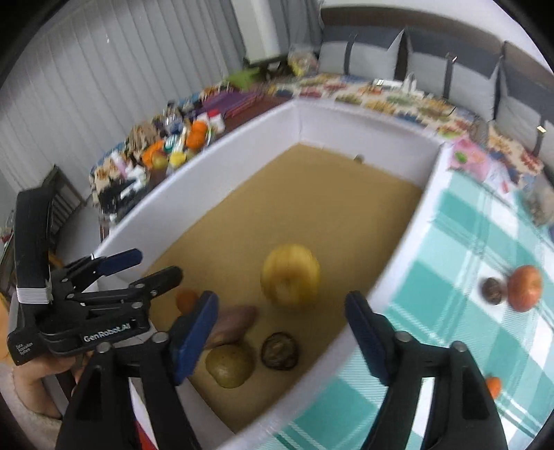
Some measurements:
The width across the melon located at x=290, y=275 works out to 6.2 cm.
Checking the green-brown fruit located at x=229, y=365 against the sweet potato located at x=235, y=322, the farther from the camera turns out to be the sweet potato.
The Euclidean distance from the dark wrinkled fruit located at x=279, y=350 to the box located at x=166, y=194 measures 25.8 cm.
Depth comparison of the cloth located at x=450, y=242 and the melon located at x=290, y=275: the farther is the cloth.
